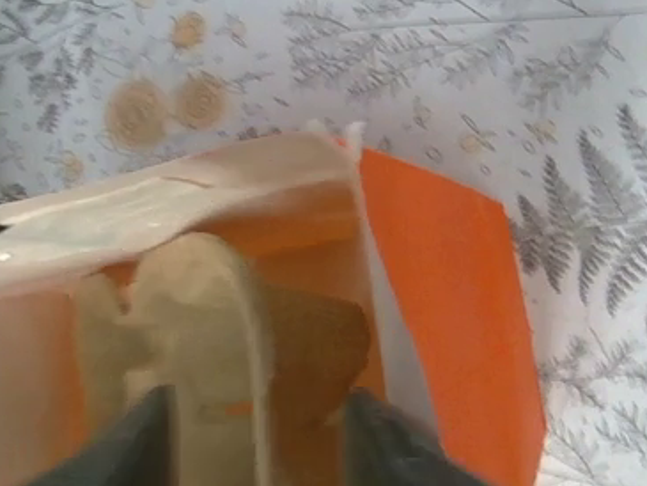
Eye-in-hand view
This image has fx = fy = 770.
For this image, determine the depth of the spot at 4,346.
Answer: The camera is 266 millimeters from the spot at 4,346.
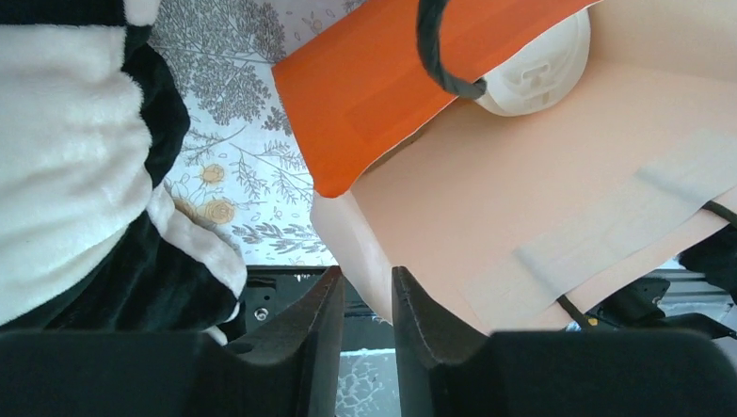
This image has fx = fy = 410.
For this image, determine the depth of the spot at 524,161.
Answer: The camera is 265 millimeters from the spot at 524,161.
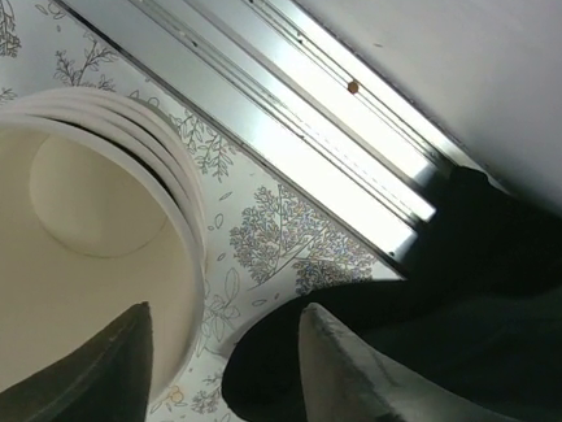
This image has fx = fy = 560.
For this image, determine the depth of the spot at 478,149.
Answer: The camera is 325 millimeters from the spot at 478,149.
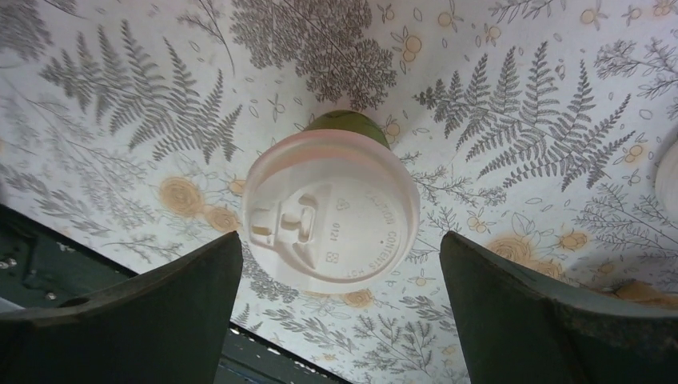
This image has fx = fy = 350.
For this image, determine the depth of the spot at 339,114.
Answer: The camera is 246 millimeters from the spot at 339,114.
